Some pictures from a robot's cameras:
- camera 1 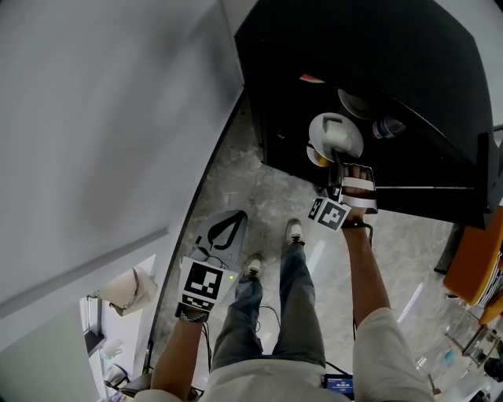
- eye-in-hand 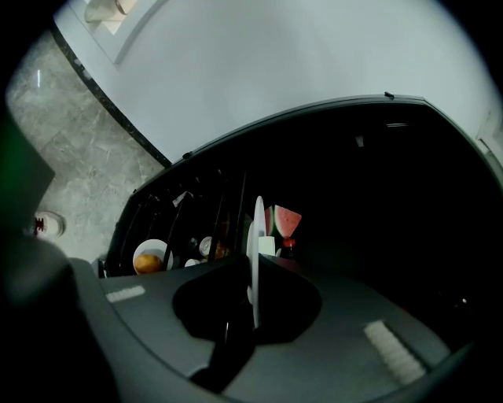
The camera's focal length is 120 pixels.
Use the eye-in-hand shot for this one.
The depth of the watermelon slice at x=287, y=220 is 0.297 meters.
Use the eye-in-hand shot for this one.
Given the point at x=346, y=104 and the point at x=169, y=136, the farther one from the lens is the point at x=169, y=136.
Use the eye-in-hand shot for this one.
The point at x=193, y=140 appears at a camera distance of 0.531 meters.
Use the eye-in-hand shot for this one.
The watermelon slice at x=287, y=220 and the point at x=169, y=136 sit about 0.685 meters from each other.
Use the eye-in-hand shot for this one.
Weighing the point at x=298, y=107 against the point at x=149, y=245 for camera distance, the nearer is the point at x=298, y=107.
